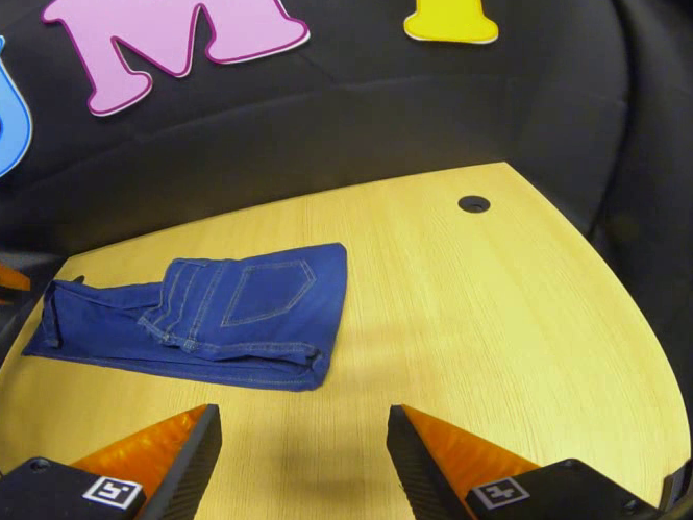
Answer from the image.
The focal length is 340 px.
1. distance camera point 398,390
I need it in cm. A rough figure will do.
31 cm
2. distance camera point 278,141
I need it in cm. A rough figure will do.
53 cm
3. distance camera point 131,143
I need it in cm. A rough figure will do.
45 cm
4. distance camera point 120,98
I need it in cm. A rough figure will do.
38 cm
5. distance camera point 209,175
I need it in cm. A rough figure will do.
56 cm
